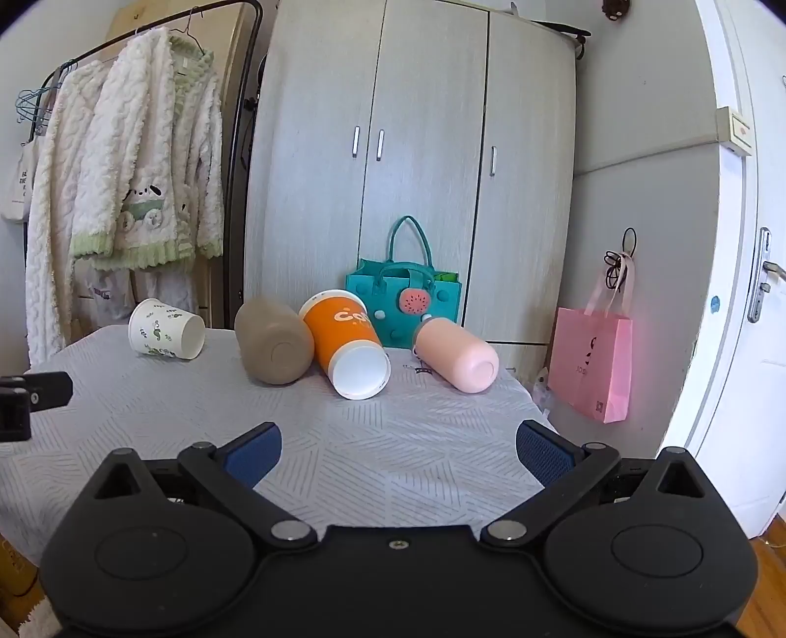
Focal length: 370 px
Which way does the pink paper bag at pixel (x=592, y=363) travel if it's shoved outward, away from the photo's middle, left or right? Right.
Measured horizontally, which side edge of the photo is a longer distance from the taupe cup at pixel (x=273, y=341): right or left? Right.
